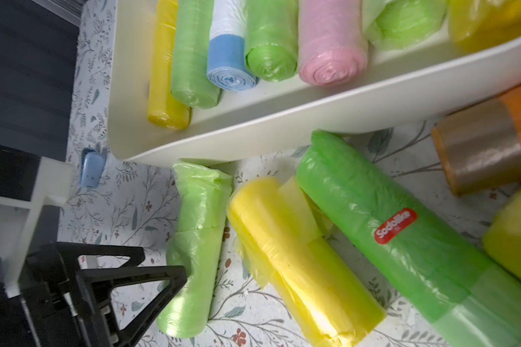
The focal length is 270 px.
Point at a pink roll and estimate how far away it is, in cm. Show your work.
Location: (333, 42)
Opposite edges: (298, 32), (361, 32)
Span in pixels = 361 − 298 = 63 px
Real span ≈ 4.5 cm
Depth = focal length × real span ÷ span in pixels = 270 × 4.5 ÷ 63 = 19.3 cm
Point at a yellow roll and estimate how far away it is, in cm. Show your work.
Location: (288, 255)
Opposite edges: (245, 184), (354, 346)
Span in pixels = √((354 − 245)² + (346 − 184)²) = 195 px
Real span ≈ 12.2 cm
Depth = focal length × real span ÷ span in pixels = 270 × 12.2 ÷ 195 = 16.9 cm
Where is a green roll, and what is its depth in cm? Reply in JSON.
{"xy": [488, 315], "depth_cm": 12.4}
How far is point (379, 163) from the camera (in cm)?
19.9
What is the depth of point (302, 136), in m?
0.20
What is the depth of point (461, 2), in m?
0.14
